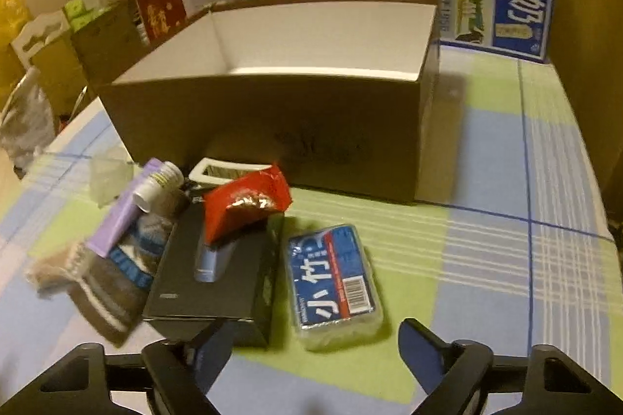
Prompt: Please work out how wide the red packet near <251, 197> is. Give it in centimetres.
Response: 3.3

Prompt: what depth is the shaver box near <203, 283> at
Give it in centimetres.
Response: 23.4

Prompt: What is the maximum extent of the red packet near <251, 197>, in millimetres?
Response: 64

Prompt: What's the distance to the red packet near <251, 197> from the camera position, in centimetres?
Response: 24.4

